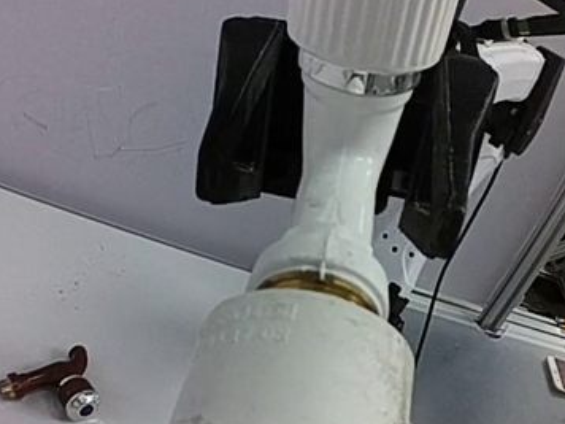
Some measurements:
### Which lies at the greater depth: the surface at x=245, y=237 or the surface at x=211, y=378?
the surface at x=245, y=237

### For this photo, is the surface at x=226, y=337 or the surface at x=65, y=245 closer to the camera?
the surface at x=226, y=337

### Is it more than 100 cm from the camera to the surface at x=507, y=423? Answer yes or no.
no

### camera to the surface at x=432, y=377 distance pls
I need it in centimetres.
approx. 67.1 cm

